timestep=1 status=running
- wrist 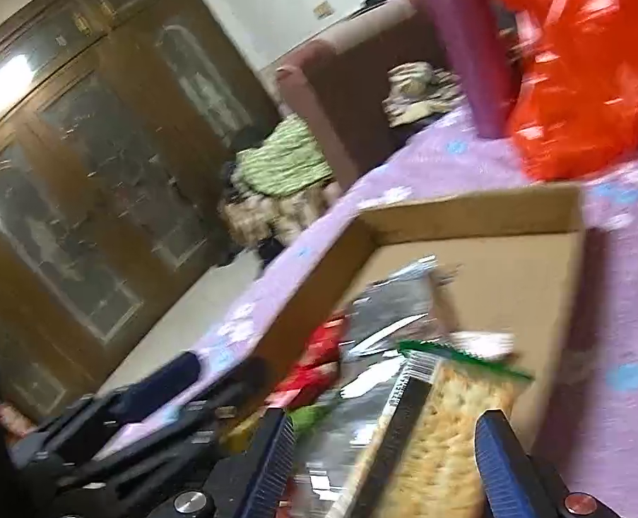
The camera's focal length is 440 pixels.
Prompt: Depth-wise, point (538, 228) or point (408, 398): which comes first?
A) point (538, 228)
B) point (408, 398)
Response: B

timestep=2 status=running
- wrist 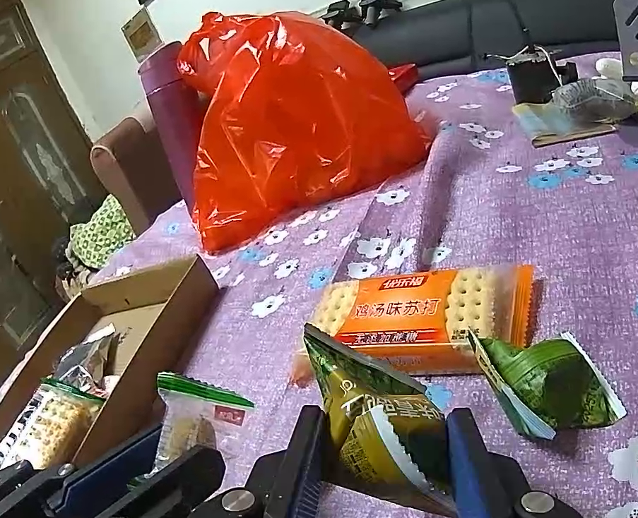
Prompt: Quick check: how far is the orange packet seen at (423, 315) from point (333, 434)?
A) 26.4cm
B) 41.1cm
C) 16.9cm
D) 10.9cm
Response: D

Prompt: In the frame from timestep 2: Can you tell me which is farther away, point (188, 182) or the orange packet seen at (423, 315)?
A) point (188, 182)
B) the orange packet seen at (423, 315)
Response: A

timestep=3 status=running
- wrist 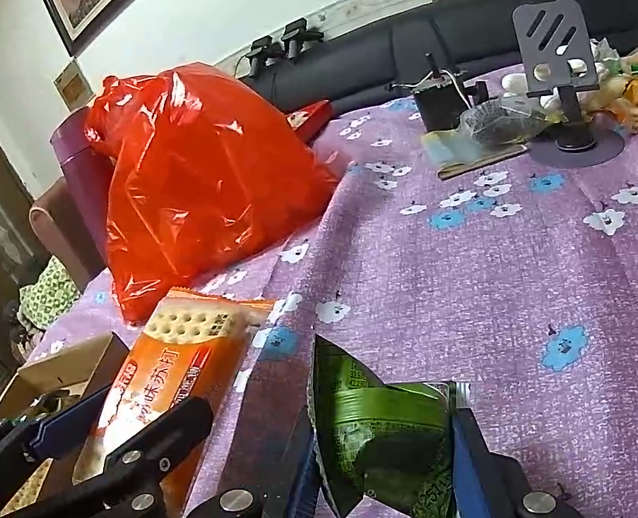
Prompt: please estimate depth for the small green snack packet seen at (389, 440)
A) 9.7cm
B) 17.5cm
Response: A

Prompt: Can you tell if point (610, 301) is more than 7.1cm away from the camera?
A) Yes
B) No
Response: A

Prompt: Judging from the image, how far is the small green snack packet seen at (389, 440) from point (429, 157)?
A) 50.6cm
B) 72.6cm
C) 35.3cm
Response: C

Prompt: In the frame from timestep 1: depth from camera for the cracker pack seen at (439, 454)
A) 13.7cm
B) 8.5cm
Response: A

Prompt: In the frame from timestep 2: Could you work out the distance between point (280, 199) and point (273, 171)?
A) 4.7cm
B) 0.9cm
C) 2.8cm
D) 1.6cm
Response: C

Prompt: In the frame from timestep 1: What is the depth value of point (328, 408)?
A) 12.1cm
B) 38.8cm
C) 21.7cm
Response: C

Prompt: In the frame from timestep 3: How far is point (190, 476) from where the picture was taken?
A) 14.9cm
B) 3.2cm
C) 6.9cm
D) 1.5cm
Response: A

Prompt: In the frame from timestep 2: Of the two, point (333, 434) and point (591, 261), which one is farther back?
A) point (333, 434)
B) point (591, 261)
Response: B

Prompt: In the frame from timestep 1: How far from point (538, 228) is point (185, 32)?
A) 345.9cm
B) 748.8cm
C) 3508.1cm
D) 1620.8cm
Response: A

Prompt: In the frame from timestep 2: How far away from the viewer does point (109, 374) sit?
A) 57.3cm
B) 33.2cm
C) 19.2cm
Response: B

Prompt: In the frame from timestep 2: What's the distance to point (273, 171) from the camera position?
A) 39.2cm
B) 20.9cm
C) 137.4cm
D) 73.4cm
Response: A

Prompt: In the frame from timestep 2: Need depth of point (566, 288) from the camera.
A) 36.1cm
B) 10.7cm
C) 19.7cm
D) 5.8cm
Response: C

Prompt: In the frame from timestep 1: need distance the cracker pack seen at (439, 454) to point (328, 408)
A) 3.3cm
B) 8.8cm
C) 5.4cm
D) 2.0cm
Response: B

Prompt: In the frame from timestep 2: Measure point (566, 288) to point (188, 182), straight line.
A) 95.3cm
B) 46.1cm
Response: B

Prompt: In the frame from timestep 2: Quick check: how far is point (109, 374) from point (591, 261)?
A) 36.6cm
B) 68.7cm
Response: A

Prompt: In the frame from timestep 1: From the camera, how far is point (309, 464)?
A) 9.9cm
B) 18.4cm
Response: B

